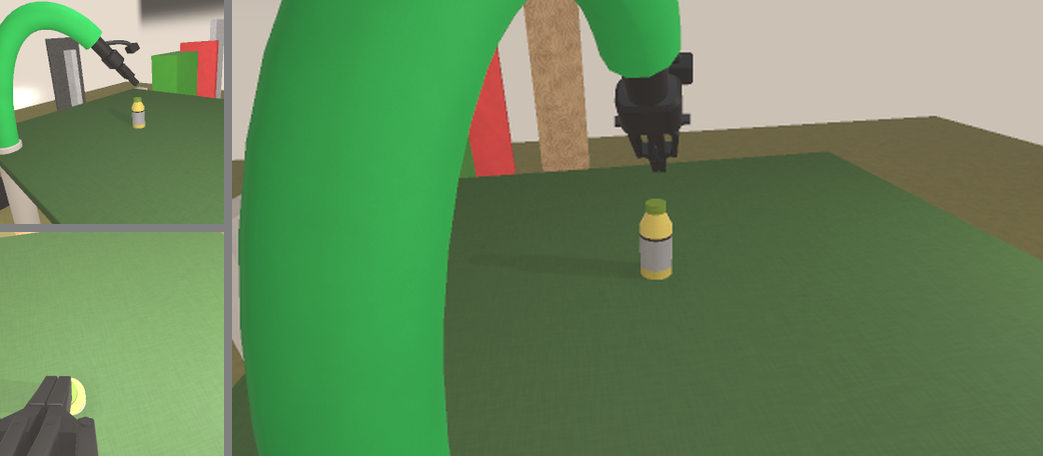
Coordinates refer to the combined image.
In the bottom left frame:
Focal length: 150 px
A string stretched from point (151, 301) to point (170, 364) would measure 16.1 cm.
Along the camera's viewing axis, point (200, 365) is 32.8 cm out.
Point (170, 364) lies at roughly 31.8 cm from the camera.
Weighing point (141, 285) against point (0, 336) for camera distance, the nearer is point (0, 336).
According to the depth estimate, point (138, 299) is 38.1 cm from the camera.
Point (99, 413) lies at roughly 25.9 cm from the camera.
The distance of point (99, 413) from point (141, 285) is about 32.4 cm.
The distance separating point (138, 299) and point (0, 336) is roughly 32.9 cm.
